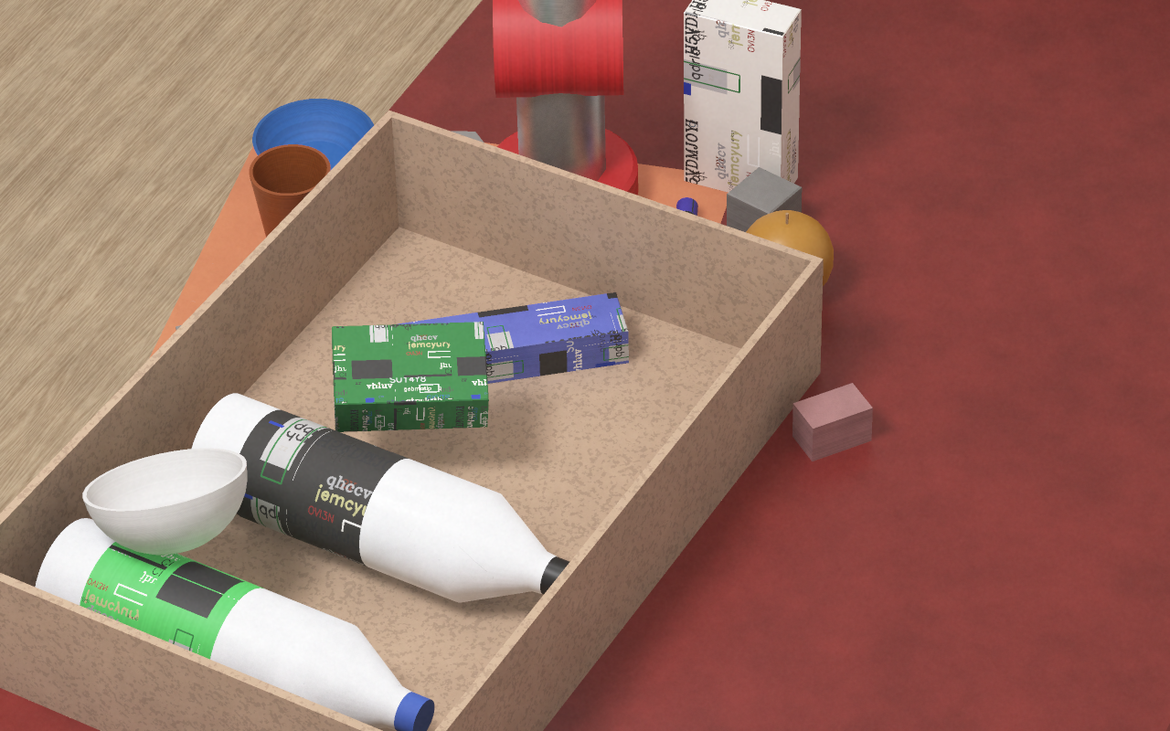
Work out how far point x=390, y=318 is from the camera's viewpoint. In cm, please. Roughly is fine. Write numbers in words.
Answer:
Three hundred twenty-four centimetres
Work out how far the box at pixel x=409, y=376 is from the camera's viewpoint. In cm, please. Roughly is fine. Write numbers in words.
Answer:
Three hundred three centimetres
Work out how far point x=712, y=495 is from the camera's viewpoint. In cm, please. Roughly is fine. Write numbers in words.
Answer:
Three hundred five centimetres
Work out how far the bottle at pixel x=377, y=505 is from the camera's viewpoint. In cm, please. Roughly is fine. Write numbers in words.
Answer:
Two hundred ninety-six centimetres
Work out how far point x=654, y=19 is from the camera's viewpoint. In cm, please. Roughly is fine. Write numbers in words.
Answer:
Three hundred fifty-four centimetres
